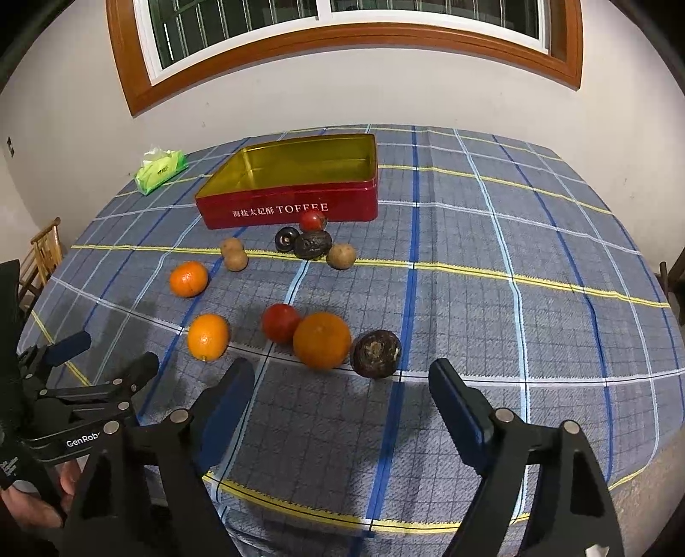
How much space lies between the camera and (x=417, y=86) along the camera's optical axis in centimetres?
53.8

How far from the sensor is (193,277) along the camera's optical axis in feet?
0.77

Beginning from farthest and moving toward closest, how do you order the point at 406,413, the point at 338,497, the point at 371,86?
the point at 371,86 > the point at 406,413 > the point at 338,497

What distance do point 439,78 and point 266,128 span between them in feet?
1.77

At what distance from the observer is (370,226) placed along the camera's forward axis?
0.954 feet

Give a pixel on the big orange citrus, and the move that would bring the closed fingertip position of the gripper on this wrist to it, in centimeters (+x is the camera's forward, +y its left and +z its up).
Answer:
(321, 339), offset (4.7, 1.4, 0.4)

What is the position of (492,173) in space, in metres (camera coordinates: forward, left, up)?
(0.365, -0.259, 0.201)

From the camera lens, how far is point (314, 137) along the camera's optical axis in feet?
1.26

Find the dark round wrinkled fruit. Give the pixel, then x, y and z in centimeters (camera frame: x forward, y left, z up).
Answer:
(377, 353), at (17.4, -2.5, -4.2)

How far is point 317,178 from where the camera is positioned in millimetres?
380

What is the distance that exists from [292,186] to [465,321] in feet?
0.73

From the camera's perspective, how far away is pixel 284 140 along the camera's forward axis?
0.39m

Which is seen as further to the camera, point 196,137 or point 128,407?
point 196,137

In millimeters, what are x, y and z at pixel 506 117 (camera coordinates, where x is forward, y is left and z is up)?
(533, -487, 510)

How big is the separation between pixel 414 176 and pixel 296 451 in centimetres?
37.7

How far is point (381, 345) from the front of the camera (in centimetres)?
17.5

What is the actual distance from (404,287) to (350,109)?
64.8 cm

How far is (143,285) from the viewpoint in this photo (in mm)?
277

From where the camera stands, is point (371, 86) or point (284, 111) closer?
point (371, 86)
